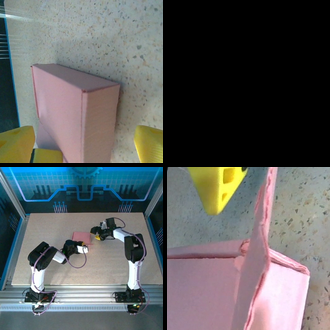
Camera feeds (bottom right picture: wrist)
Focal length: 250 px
So how far away from us is the box at <193, 308> in this picture? I need it in centimetres. Number only.

12.5

Using depth, how far is the box at <193, 308> from pixel <179, 198>? I need it in centimetres. Number only.

28.5

Estimate depth: pixel <282, 206>. I need it in centimetres. Number only.

17.2

Which is the closer of the two, pixel <312, 169> or pixel <179, 198>?

pixel <312, 169>

Need depth of pixel <319, 195> from the camera. I need it in centimetres. Number only.

14.9

Tell me how far it is between pixel <218, 249> and pixel <319, 195>. I need it in centimetres. Number only.

7.0

Distance from camera to pixel <197, 228>: does it exceed 20 centimetres?

Yes

Between pixel <217, 188> and pixel <218, 249>, which is nearer the lens?

pixel <218, 249>

